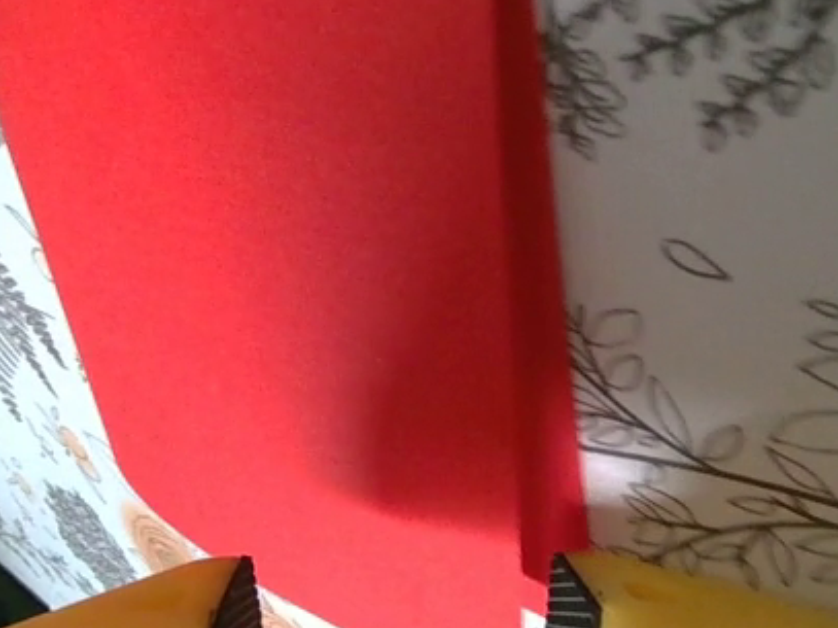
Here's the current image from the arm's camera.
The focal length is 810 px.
Q: left/right distance from the fingertips to the red sheet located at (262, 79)
A: Left: 1.5 centimetres.
Q: How far forward is the red sheet, measured from the fingertips along where the gripper points?
A: Roughly 1.9 centimetres.
Q: In the picture from the camera on the wrist, what's the up/down difference between the red sheet and the gripper's direction line?
A: Up: 5.5 centimetres.
